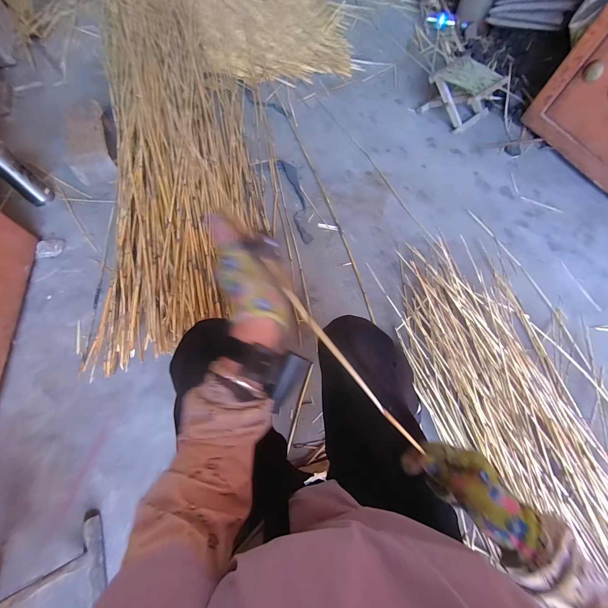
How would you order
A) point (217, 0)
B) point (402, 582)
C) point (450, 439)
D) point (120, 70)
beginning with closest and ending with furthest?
1. point (402, 582)
2. point (450, 439)
3. point (120, 70)
4. point (217, 0)

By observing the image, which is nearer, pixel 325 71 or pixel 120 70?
pixel 120 70

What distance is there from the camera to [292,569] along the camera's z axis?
0.18m

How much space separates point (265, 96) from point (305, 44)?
42.2 centimetres

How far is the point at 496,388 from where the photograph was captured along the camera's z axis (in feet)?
2.31

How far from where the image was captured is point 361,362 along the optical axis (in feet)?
1.34

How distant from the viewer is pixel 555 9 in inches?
47.53

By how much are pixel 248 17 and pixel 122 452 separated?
6.824 ft

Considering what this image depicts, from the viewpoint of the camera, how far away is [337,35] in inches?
57.20

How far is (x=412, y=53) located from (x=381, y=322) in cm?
157.8

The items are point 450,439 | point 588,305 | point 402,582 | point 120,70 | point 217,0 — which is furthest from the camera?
point 217,0

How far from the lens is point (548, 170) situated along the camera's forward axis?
3.734 feet

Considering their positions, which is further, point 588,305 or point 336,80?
point 336,80

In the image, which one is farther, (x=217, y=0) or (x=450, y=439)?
(x=217, y=0)

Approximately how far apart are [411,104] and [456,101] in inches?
7.56

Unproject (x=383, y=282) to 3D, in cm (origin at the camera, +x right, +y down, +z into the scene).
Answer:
(26.9, -7.4, 94.0)

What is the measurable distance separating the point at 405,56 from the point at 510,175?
919 millimetres

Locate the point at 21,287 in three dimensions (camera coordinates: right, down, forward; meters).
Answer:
(-0.849, -0.049, 0.836)

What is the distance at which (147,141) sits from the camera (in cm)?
100.9

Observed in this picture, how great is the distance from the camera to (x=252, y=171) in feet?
3.53

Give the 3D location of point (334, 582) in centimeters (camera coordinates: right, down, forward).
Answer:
(1.9, 17.8, 17.7)

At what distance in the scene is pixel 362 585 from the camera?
18.0cm

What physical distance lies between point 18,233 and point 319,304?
0.93m
